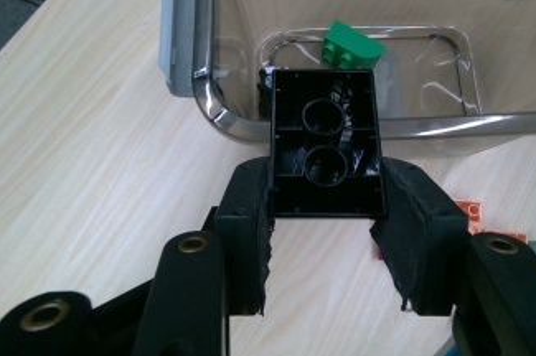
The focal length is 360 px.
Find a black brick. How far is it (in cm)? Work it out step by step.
Position in the image: (325, 140)
Edges: (271, 143), (380, 143)
Apparent span = 380 - 271 = 109 px
True span ≈ 3.2 cm
Distance from the camera = focal length · true span / apparent span = 360 · 3.2 / 109 = 10.6 cm
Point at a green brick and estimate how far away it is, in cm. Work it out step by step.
Position in the image: (350, 43)
Edges: (325, 38), (376, 64)
Apparent span = √((376 - 325)² + (64 - 38)²) = 57 px
True span ≈ 4.8 cm
Distance from the camera = focal length · true span / apparent span = 360 · 4.8 / 57 = 30.3 cm
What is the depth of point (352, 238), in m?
0.29
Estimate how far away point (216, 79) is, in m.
0.19
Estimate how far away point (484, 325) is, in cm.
6.6
